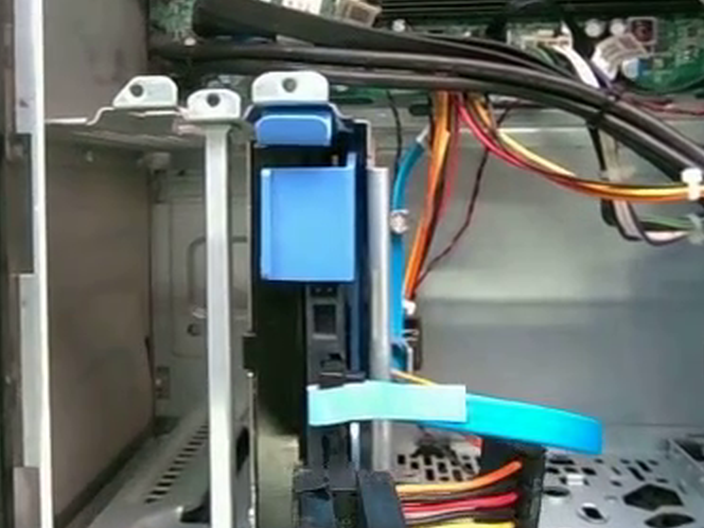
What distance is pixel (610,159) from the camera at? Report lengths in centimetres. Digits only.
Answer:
25.9
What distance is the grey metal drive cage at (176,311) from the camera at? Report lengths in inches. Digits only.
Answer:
13.1
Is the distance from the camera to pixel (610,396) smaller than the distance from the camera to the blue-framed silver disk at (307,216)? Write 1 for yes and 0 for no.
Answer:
0
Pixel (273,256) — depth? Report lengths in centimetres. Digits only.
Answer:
17.3
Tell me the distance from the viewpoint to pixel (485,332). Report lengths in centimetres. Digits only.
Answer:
33.4
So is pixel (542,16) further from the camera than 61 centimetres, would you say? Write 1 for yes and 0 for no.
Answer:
0
